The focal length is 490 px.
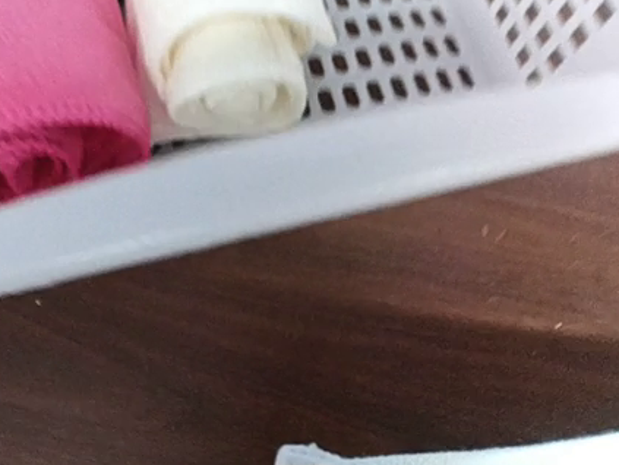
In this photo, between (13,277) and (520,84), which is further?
(520,84)

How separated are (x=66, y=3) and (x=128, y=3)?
2.4 cm

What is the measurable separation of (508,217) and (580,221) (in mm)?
32

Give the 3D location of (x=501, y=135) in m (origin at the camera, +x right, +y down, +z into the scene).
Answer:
(0.029, -0.015, 0.070)

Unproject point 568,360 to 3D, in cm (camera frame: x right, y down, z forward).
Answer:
(9.5, 4.7, 16.0)

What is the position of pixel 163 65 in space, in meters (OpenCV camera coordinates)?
(-0.044, -0.051, 0.139)

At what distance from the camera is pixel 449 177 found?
6.9 centimetres

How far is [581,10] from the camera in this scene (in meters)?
0.14

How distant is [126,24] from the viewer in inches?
6.37

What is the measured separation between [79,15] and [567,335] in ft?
0.66

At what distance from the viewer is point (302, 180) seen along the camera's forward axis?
68 millimetres

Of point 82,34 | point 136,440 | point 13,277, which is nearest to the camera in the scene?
point 13,277

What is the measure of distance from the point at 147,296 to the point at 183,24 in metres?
0.09

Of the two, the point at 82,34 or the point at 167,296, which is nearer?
the point at 82,34

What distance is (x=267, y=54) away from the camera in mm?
142

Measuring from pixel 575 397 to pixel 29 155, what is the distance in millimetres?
199

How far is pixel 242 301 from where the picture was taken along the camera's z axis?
0.550ft

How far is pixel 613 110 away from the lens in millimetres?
71

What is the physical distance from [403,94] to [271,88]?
0.210 feet

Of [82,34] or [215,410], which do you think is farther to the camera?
[215,410]

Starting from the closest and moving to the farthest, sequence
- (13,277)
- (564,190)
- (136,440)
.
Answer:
(13,277)
(136,440)
(564,190)

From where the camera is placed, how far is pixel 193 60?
137 millimetres

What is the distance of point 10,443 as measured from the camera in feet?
0.50
